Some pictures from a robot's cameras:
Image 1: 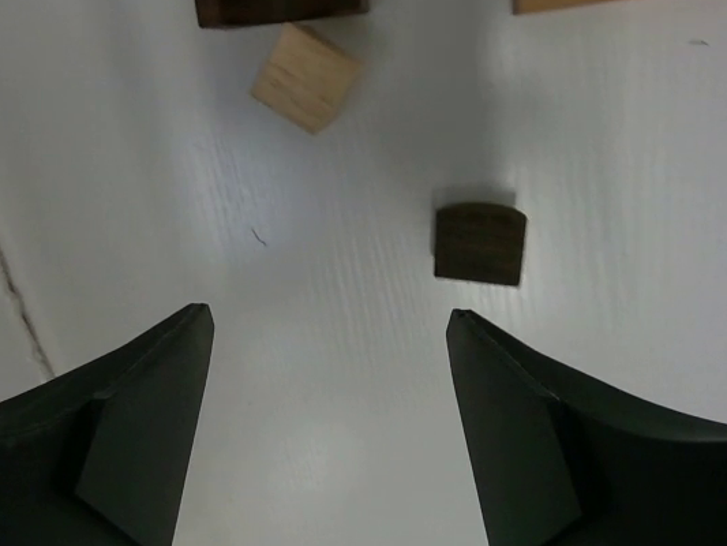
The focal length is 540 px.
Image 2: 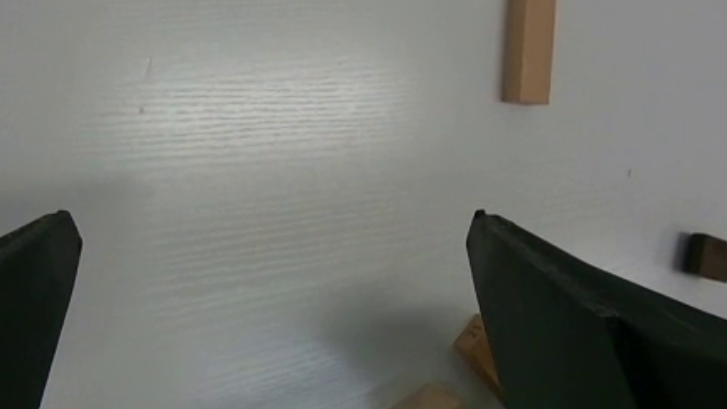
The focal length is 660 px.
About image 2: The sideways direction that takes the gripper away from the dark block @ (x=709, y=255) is left.
